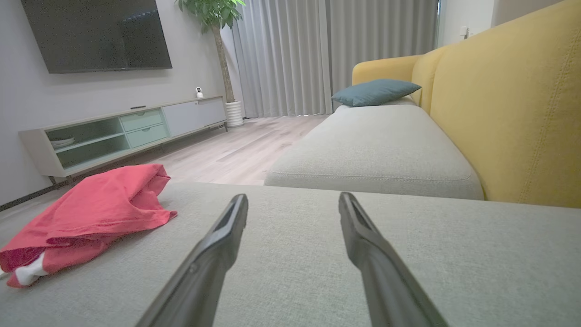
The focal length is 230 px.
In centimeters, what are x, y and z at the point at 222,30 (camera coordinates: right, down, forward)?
(-105.9, -206.4, 364.3)

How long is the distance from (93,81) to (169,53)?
1015mm

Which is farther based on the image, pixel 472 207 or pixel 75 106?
pixel 75 106

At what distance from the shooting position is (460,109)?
30.74 inches

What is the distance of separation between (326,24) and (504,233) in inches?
148.62

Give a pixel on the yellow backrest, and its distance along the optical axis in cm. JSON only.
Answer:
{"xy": [514, 113], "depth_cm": 43.5}

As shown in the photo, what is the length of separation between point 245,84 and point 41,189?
10.406 feet

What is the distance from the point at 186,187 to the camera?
1.789 feet

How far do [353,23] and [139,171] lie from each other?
366.2 centimetres

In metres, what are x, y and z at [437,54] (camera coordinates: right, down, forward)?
(0.873, -0.646, 1.379)

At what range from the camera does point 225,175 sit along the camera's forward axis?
5.368ft

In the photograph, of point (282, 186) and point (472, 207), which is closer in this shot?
point (472, 207)

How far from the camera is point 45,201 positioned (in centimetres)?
157.6

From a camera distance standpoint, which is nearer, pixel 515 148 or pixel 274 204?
pixel 274 204

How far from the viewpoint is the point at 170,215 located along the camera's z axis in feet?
1.25

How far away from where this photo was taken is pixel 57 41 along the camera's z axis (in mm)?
1748

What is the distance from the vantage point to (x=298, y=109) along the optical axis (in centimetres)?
397.3

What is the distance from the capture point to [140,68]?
2.42 metres
